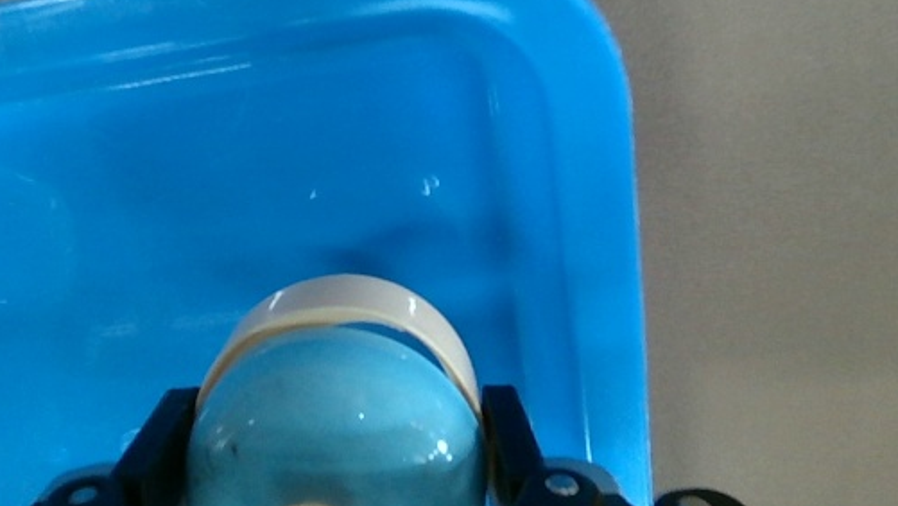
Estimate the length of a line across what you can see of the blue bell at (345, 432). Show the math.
Actual span ≈ 5.3 cm
Edges: (192, 432), (484, 432)
Span in the image = 484 - 192 = 292 px
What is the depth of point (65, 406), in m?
0.201
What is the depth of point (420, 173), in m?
0.162
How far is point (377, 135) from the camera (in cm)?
16.0
